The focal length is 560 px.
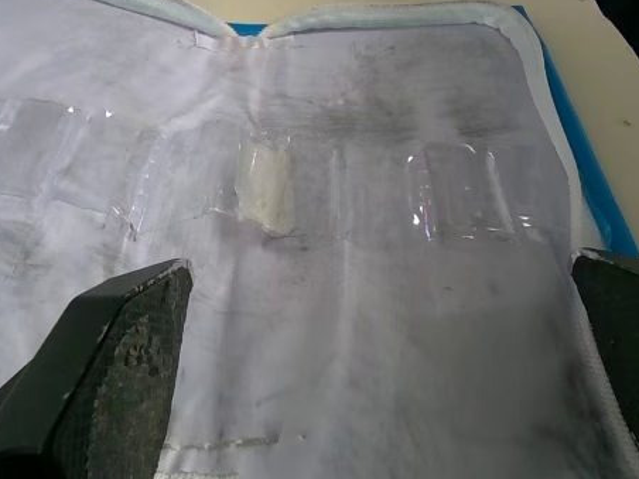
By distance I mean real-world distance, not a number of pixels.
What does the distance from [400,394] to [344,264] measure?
2.7cm

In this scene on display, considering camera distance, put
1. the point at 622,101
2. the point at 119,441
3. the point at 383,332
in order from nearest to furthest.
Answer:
1. the point at 119,441
2. the point at 383,332
3. the point at 622,101

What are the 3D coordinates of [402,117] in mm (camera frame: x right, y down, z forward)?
(20, -29, 130)

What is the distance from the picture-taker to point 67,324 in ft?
0.23

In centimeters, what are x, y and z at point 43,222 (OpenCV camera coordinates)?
(-5.4, -0.3, 11.0)

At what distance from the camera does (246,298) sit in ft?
0.34

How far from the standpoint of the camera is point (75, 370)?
0.209ft

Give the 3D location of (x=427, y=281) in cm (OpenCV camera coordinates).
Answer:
(2.0, 0.8, 10.3)

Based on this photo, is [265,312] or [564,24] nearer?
[265,312]

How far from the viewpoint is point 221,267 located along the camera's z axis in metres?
0.11

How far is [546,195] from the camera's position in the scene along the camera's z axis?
0.11 meters

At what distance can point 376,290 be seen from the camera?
0.335ft

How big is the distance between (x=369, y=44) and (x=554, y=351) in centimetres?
9.7

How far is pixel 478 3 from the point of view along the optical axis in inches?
6.09

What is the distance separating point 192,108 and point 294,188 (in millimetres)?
37

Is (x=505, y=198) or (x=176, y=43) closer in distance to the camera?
(x=505, y=198)

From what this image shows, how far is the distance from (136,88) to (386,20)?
72 millimetres

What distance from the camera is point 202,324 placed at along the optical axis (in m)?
0.10

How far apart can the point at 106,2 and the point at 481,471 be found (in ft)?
0.50

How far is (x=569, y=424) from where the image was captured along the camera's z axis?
0.280 ft

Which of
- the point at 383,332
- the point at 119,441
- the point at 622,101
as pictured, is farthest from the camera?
the point at 622,101

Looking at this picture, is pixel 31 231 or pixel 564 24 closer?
pixel 31 231
